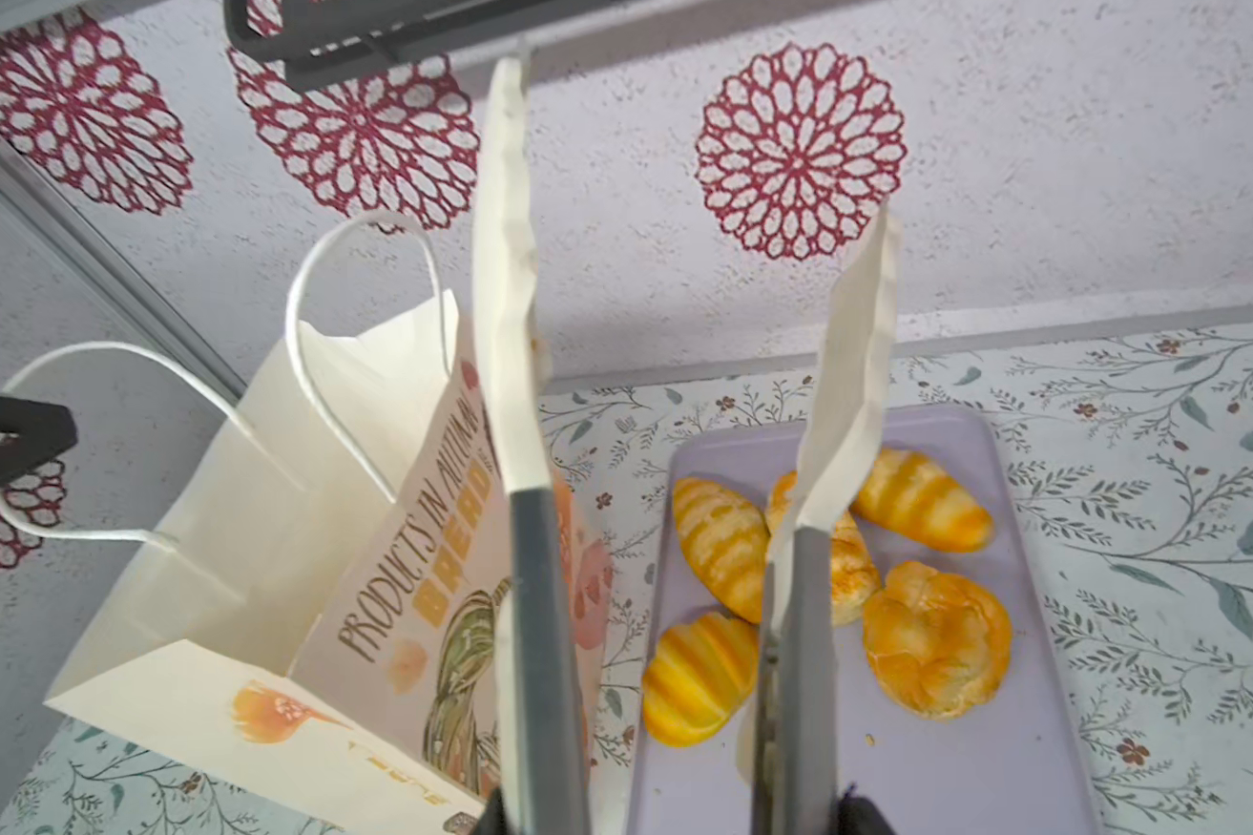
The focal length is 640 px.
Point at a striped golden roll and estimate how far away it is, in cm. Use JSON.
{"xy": [910, 497], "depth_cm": 46.4}
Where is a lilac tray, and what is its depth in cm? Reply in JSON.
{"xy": [980, 787], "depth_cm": 37.3}
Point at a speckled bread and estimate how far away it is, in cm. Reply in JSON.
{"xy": [853, 569], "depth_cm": 43.6}
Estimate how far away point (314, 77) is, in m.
0.43
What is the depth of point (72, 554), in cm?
67.4
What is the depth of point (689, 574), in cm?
50.9
